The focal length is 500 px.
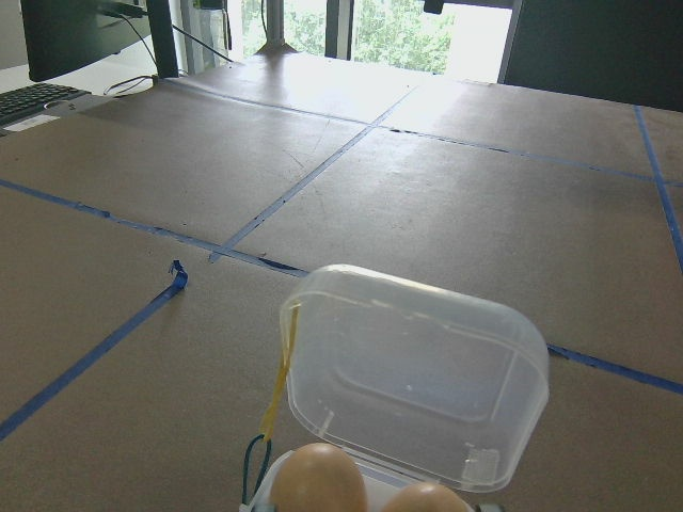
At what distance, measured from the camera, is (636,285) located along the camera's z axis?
1.473 feet

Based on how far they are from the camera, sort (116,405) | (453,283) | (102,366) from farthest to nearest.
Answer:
(453,283), (102,366), (116,405)

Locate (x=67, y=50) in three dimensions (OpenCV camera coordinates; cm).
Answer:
(-41.6, -31.6, 75.0)

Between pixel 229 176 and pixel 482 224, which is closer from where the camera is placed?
pixel 482 224

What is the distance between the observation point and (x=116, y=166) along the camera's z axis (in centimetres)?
59.1

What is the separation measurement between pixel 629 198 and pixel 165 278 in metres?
0.54

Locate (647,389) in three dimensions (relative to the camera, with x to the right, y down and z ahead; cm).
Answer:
(21.2, 9.1, 34.2)

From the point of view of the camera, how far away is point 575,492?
0.28m

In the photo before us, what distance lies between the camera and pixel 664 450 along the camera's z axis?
0.989ft

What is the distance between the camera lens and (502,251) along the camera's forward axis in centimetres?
48.4

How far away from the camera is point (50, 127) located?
2.257 ft

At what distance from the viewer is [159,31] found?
2.937 ft

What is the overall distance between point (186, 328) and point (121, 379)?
5.9 centimetres

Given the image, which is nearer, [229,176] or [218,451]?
[218,451]

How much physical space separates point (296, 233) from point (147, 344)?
0.615 ft

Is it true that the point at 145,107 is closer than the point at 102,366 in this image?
No

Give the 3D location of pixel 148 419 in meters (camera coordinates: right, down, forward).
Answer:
(-0.116, 0.097, 0.297)

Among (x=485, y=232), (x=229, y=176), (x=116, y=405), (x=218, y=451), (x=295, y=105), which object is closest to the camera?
(x=218, y=451)

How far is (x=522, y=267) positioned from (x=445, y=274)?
78 mm

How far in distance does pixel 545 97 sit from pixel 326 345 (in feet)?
3.04

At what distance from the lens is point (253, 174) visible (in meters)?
0.60

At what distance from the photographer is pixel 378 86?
96.9 centimetres

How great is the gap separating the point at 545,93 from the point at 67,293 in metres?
0.96
